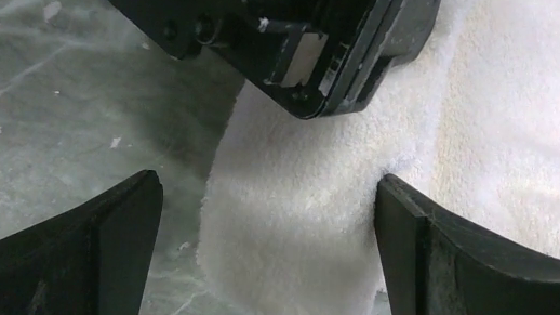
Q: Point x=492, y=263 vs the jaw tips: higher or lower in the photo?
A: lower
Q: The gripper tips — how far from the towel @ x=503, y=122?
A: roughly 0.098 m
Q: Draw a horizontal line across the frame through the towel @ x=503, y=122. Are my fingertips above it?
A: no
